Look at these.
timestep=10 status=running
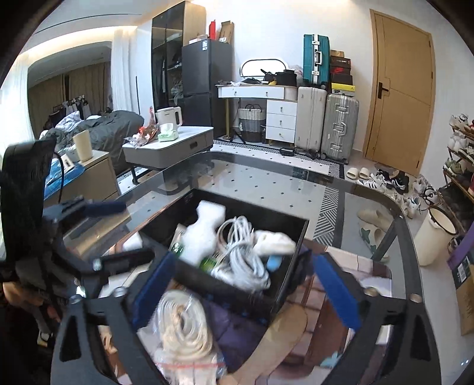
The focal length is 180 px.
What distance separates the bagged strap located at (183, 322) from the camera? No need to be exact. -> The bagged strap located at (183, 322) lies at roughly 16 centimetres from the camera.
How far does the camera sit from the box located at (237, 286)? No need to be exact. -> The camera is separated from the box located at (237, 286) by 14 centimetres.
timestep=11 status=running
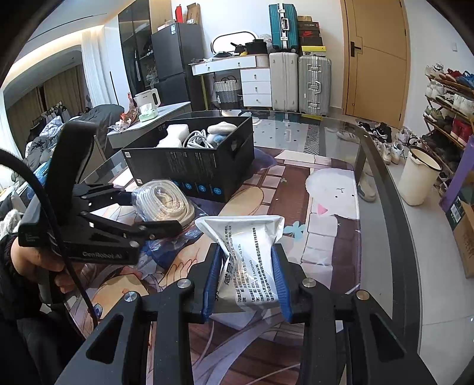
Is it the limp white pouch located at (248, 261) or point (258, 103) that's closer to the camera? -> Of the limp white pouch located at (248, 261) and point (258, 103), the shallower in depth is the limp white pouch located at (248, 261).
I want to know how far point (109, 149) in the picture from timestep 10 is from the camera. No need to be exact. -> Point (109, 149) in the picture from timestep 10 sits 134 centimetres from the camera.
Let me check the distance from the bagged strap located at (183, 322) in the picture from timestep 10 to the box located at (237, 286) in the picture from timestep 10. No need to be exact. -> The box located at (237, 286) in the picture from timestep 10 lies at a distance from the bagged strap located at (183, 322) in the picture from timestep 10 of about 8 centimetres.
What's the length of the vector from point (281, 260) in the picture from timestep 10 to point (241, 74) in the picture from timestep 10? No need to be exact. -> Point (281, 260) in the picture from timestep 10 and point (241, 74) in the picture from timestep 10 sit about 261 centimetres from each other.
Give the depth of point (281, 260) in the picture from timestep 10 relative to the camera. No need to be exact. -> The estimated depth of point (281, 260) in the picture from timestep 10 from the camera is 17 centimetres.
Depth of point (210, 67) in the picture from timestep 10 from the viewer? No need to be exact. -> The distance between the lens and point (210, 67) in the picture from timestep 10 is 176 centimetres.
